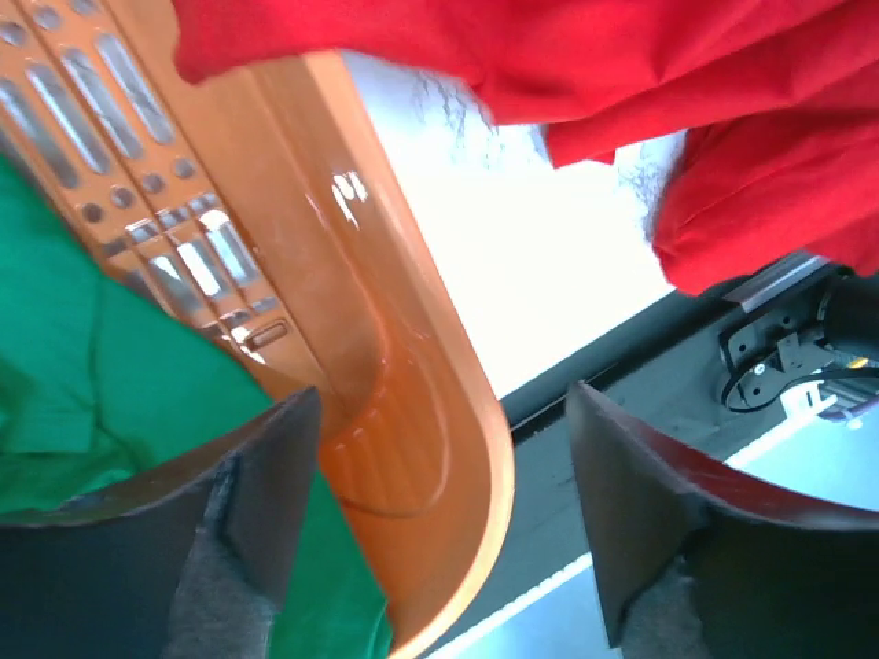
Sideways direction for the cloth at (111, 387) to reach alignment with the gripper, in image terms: right.
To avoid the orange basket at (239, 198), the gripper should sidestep right.
